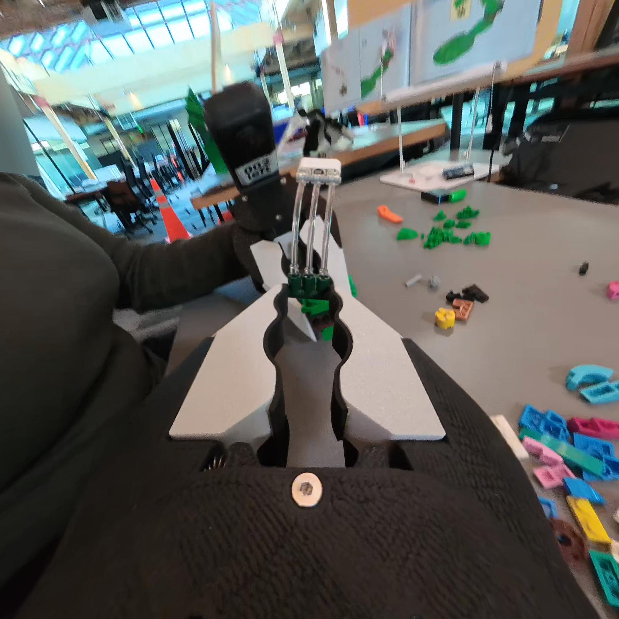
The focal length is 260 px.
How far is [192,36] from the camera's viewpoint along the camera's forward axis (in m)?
4.774

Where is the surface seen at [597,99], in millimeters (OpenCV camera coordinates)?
(1498, -1092, 1350)

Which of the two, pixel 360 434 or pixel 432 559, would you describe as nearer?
pixel 432 559

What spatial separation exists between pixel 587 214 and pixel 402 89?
40.3 centimetres

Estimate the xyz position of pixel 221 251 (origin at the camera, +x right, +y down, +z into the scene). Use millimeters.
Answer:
(-117, -76, 345)

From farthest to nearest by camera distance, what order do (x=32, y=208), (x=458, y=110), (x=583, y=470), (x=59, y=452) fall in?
(x=458, y=110) > (x=32, y=208) > (x=59, y=452) > (x=583, y=470)

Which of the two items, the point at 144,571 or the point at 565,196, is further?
the point at 565,196

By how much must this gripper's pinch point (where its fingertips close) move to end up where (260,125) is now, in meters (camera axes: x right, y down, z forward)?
(-0.034, -0.115, 0.028)

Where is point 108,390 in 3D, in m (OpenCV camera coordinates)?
(-0.187, 0.075, 0.241)

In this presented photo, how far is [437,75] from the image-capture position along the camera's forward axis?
1.576 feet

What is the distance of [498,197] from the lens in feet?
1.406

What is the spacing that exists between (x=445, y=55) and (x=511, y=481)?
0.673 meters

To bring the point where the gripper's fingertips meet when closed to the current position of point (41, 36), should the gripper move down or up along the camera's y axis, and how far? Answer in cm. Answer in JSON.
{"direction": "up", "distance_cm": 442.8}

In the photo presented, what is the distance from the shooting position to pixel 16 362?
0.176 metres

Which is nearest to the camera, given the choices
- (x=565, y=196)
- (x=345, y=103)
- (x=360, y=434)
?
(x=360, y=434)

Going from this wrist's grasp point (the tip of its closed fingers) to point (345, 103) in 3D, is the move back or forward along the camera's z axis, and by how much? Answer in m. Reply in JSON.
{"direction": "forward", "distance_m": 0.426}

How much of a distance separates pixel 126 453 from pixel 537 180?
2.313 ft

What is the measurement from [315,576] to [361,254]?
374 mm

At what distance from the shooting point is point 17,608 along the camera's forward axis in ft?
0.582

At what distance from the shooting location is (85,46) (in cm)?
444.2

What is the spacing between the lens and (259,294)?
36.8 centimetres

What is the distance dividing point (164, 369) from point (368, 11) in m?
0.736

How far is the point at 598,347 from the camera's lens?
189 mm

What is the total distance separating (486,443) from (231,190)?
2.432 feet

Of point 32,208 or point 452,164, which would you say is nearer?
point 32,208

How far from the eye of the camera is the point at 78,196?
11.047 feet

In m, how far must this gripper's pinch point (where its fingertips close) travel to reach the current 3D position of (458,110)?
0.856
